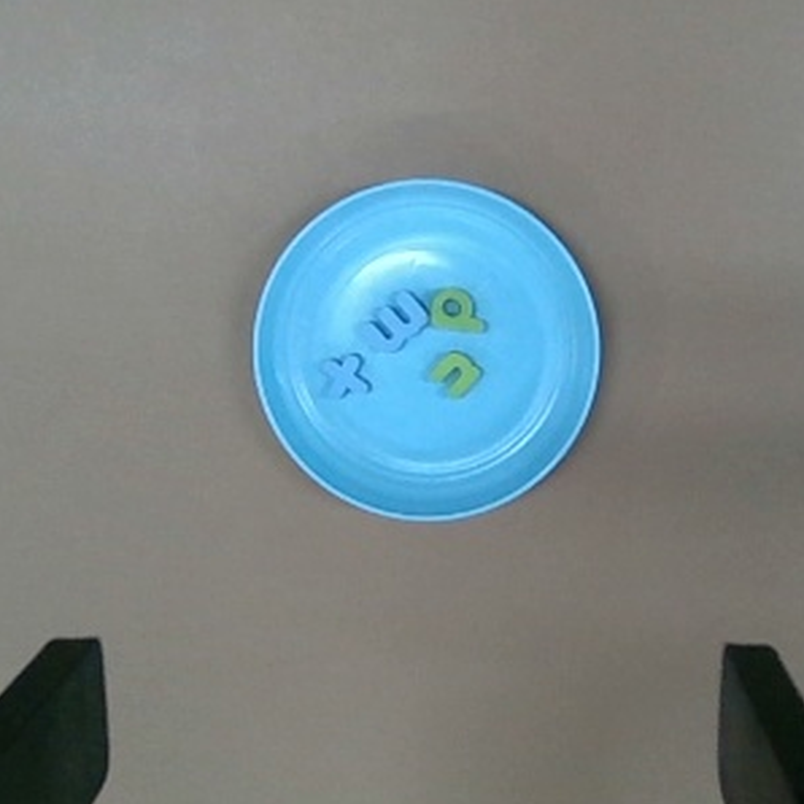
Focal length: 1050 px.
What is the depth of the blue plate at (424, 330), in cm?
60.6
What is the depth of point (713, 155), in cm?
61.7
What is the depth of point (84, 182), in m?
0.616
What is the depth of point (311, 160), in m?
0.615
